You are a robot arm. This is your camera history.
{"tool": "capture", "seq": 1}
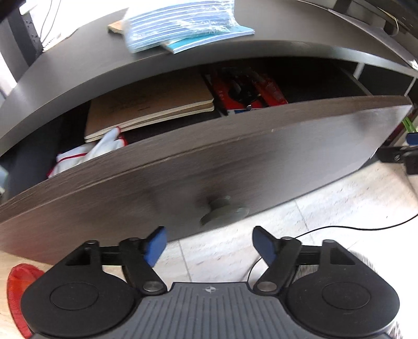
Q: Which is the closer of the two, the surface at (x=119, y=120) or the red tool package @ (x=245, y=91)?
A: Between the surface at (x=119, y=120) and the red tool package @ (x=245, y=91), the one closer to the camera is the surface at (x=119, y=120).
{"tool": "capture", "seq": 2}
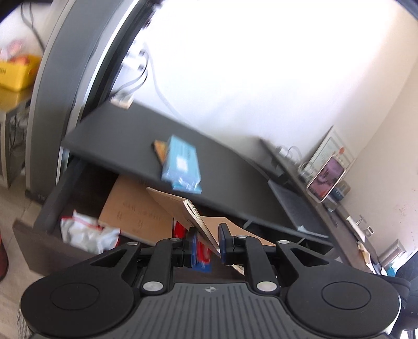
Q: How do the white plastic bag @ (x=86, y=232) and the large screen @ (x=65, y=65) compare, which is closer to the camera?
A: Between the large screen @ (x=65, y=65) and the white plastic bag @ (x=86, y=232), the nearer to the camera turns out to be the white plastic bag.
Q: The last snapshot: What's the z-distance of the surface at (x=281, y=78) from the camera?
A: The surface at (x=281, y=78) appears at a camera distance of 76.1 cm.
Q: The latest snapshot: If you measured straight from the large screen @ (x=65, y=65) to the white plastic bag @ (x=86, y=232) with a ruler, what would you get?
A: A string stretched from the large screen @ (x=65, y=65) to the white plastic bag @ (x=86, y=232) would measure 52.8 cm.
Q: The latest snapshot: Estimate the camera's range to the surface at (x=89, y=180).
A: The camera is separated from the surface at (x=89, y=180) by 47.1 cm.
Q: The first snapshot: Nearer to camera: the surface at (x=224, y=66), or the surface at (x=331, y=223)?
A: Of the surface at (x=224, y=66) and the surface at (x=331, y=223), the camera is closer to the surface at (x=224, y=66).
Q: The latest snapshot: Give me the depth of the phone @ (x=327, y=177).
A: The camera sees the phone @ (x=327, y=177) at a depth of 59.2 cm.
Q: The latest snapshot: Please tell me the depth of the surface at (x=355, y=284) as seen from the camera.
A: Seen from the camera, the surface at (x=355, y=284) lies at a depth of 4.9 cm.
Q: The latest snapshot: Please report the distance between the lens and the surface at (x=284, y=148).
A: The z-distance from the camera to the surface at (x=284, y=148) is 98.4 cm.
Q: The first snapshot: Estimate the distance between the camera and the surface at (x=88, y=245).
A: Judging by eye, the surface at (x=88, y=245) is 8.4 cm from the camera.
